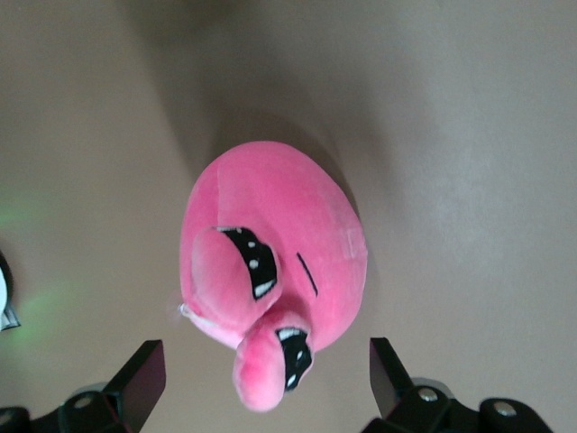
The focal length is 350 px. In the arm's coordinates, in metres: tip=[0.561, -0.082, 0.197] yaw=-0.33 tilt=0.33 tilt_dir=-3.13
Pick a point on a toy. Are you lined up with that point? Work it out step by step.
Toy: at (273, 248)
Going straight down, the gripper lands at: (309, 280)
Error right in the picture ≈ -0.020 m
Error up in the picture ≈ 0.026 m
Picture right, in the arm's axes = (cos(yaw), sin(yaw)) = (cos(-0.33), sin(-0.33)) = (0.946, -0.324)
Picture up, in the arm's axes = (-sin(yaw), cos(yaw)) = (0.324, 0.946)
Move = error right × picture right + error up × picture up = -0.020 × (0.946, -0.324) + 0.026 × (0.324, 0.946) = (-0.010, 0.031) m
Goal = tip + move = (0.561, -0.082) + (-0.010, 0.031) = (0.551, -0.051) m
Distance to move = √((-0.010)² + 0.031²) = 0.033 m
Lined up (within 0.02 m)? 0.033 ≥ 0.02, so no
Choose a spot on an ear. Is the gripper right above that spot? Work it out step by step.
Ear: at (273, 360)
Going straight down, the gripper lands at: (309, 280)
Error right in the picture ≈ -0.007 m
Error up in the picture ≈ -0.028 m
Picture right, in the arm's axes = (cos(yaw), sin(yaw)) = (cos(-0.33), sin(-0.33)) = (0.946, -0.324)
Picture up, in the arm's axes = (-sin(yaw), cos(yaw)) = (0.324, 0.946)
Move = error right × picture right + error up × picture up = -0.007 × (0.946, -0.324) + (-0.028) × (0.324, 0.946) = (-0.016, -0.024) m
Goal = tip + move = (0.561, -0.082) + (-0.016, -0.024) = (0.545, -0.106) m
Distance to move = √((-0.016)² + (-0.024)²) = 0.029 m
Lined up (within 0.02 m)? 0.029 ≥ 0.02, so no
